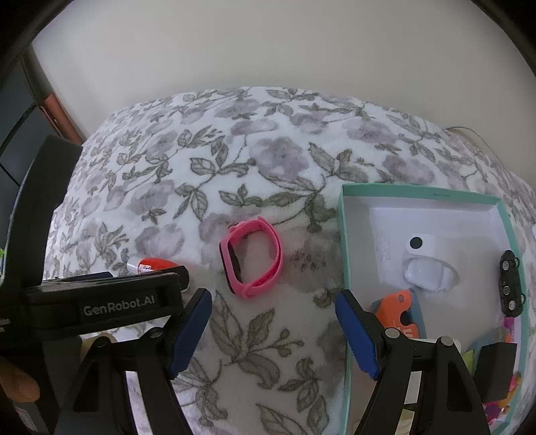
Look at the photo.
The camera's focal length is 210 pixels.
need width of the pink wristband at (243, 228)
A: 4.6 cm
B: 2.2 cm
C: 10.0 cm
A

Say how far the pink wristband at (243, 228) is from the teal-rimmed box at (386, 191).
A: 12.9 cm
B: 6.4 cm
A

